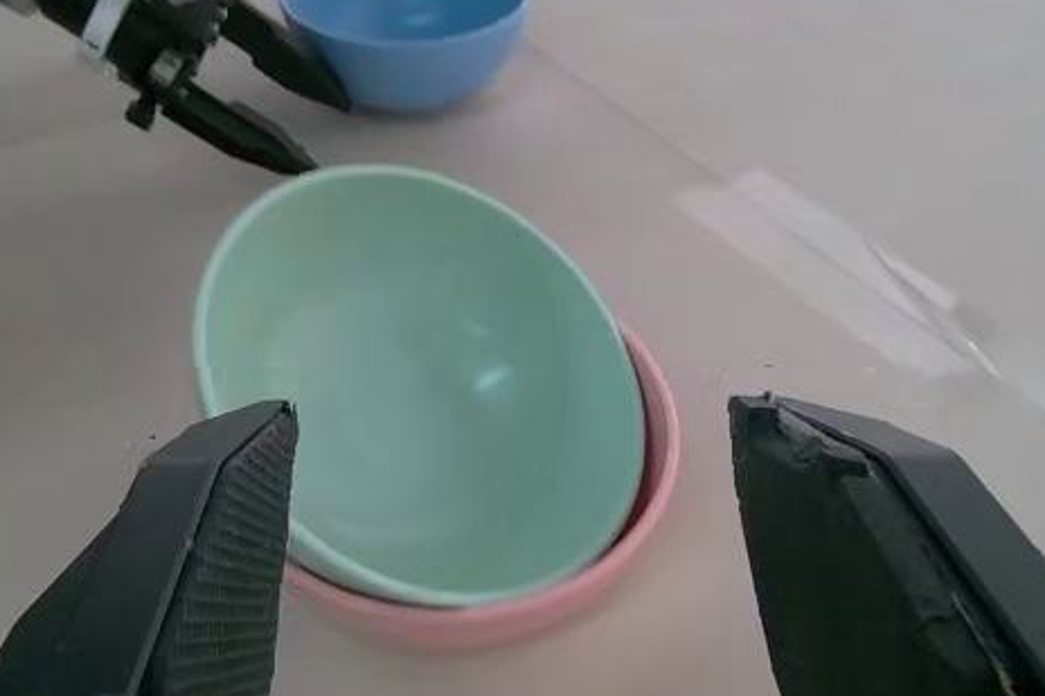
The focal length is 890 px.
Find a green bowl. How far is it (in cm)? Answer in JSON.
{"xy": [456, 370], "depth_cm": 28.6}
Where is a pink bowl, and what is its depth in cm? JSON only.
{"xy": [492, 625], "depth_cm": 23.4}
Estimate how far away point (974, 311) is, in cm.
37.8
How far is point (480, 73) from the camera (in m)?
0.446
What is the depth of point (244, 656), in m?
0.077
